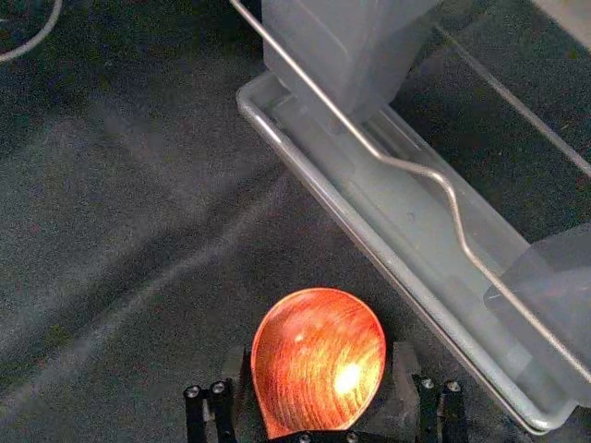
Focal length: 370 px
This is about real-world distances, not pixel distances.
need distance the spot at (x=279, y=199) to the spot at (x=30, y=360)
15.7cm
Tell me how far into the scene the spot at (x=243, y=278) sits, measured from the camera.
20.1cm
The spot at (x=68, y=230) and the spot at (x=166, y=214): distance?
5.6cm
Between the spot at (x=463, y=209) and the spot at (x=199, y=206), what's the distance?
15.2cm
What's the depth to the spot at (x=68, y=230)?
20.5cm
